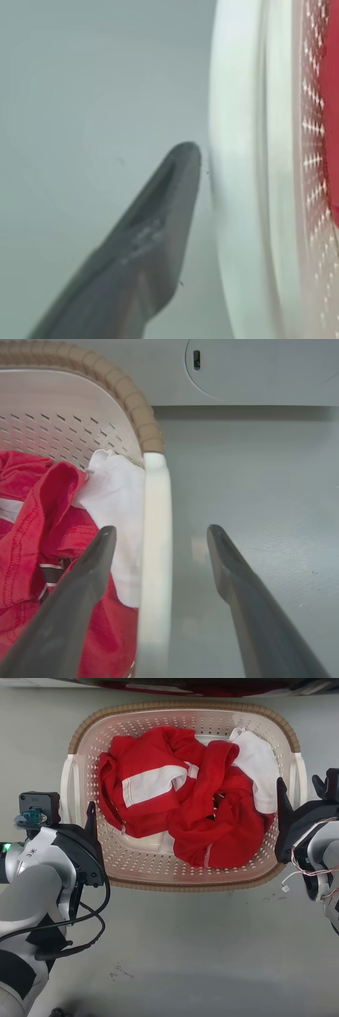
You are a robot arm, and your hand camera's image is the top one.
Say the depth of pixel <58, 154>.
12.1 inches
From the camera, how far is pixel <90, 52>?
11.9 inches
What's the range from the camera to pixel <80, 12>?
12.0 inches
Identify whichever of pixel <52, 64> and pixel <240, 193> lies farther from the camera.
pixel <52, 64>
Measure how far the white handle at <238, 161> and pixel <80, 12> are from each other.
8.9 inches
please estimate depth for the white handle at <238, 161>
4.1 inches
Can you estimate how far pixel <51, 246> is from pixel <240, 193>?
8.5 inches
